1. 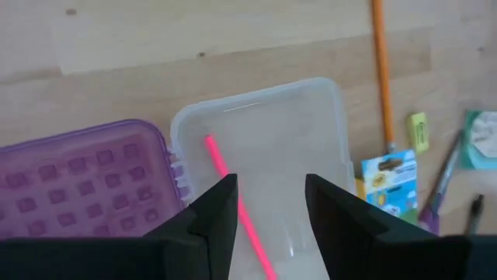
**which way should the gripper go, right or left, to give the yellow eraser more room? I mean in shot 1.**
left

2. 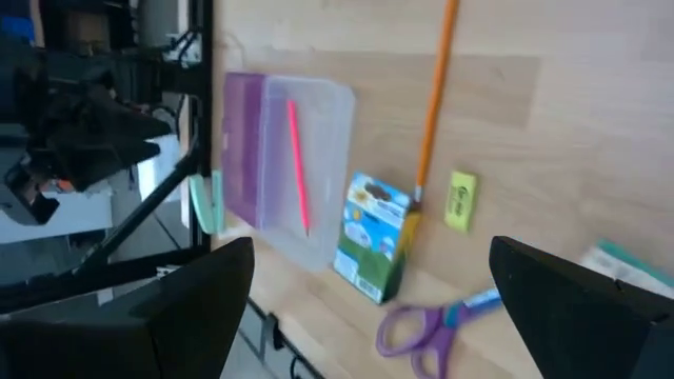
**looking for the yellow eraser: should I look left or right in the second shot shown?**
right

